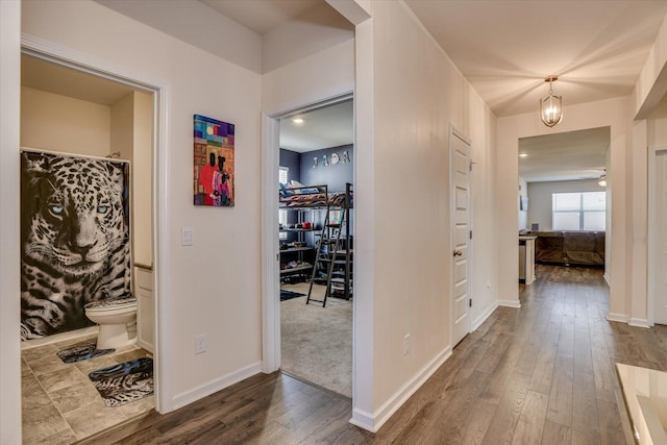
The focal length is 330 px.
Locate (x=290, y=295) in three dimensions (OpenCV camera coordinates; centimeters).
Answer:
(-70, 118, 541)

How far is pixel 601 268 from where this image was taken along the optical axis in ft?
26.6

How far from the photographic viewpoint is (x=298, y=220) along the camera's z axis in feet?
24.2

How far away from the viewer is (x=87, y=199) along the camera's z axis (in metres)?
3.46

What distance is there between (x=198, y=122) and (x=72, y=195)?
2.16 metres

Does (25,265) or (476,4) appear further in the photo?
(25,265)

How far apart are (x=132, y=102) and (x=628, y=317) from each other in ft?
19.6

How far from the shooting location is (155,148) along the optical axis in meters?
2.05

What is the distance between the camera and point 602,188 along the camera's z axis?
34.9 ft

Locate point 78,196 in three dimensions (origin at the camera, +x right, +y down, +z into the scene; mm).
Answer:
(-2608, -267, 3428)

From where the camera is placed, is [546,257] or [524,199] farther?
[524,199]

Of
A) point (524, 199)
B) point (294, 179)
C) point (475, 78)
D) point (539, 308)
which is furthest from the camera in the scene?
point (524, 199)

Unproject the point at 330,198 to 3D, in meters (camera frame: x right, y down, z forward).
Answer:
(-0.04, -0.38, 5.38)

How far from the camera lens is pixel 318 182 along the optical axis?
735 centimetres

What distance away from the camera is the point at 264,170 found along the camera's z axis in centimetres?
262

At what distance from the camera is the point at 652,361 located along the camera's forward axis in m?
2.84

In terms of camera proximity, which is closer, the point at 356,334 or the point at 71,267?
the point at 356,334

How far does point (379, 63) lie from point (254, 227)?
57.6 inches

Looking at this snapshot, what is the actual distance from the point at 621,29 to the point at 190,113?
10.5 feet

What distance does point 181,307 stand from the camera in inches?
84.2

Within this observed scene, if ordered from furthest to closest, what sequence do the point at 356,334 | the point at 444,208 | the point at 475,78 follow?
1. the point at 475,78
2. the point at 444,208
3. the point at 356,334

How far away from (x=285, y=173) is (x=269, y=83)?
480 cm

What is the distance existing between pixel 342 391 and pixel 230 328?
910mm
